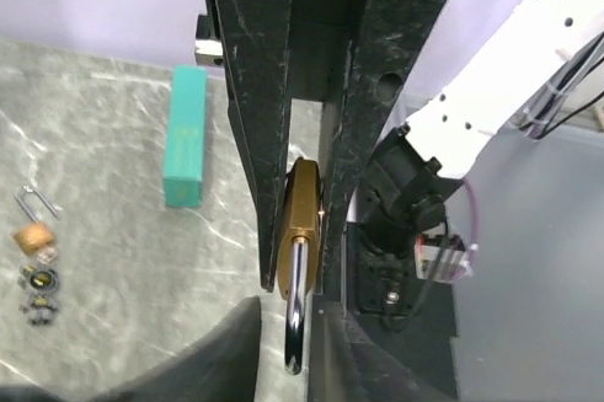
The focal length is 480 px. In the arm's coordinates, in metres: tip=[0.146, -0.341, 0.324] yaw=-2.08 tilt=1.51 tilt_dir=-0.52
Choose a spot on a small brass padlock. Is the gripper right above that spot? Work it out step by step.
Small brass padlock: pixel (36, 237)
Going straight down, the gripper lands at: (292, 311)
Gap right in the image ≈ -0.220 m
Gap up in the image ≈ 0.214 m
Image right, in the arm's axes = (cos(yaw), sin(yaw)) = (cos(-2.08), sin(-2.08)) = (-0.487, -0.873)
Image up, in the arm's axes = (-sin(yaw), cos(yaw)) = (0.873, -0.487)
Move = gap right · image right + gap up · image up = -0.220 · (-0.487, -0.873) + 0.214 · (0.873, -0.487) = (0.294, 0.088) m
Goal = tip + move = (0.146, -0.341) + (0.294, 0.088) = (0.440, -0.253) m
Length of the move = √(0.294² + 0.088²) = 0.307 m
Lined up (within 0.02 m)? 0.307 ≥ 0.02, so no
